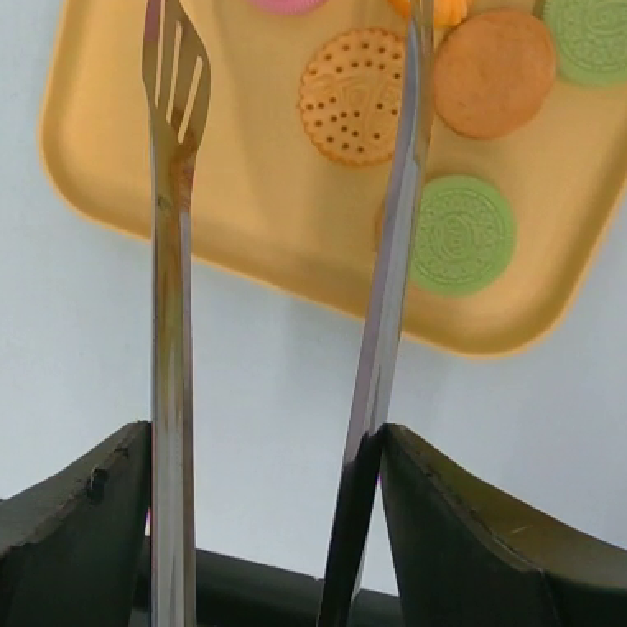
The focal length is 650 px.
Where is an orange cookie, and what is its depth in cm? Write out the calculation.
Location: (496, 65)
Edges: (496, 10), (496, 137)
Apparent span = 137 − 10 = 127 px
Actual span ≈ 4.2 cm
Distance from the camera = focal length × actual span ÷ apparent span = 650 × 4.2 ÷ 127 = 21.5 cm
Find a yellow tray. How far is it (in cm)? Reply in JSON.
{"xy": [287, 218], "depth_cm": 25.9}
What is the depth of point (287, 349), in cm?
27.6
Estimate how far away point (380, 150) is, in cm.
23.6
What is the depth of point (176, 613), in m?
0.136
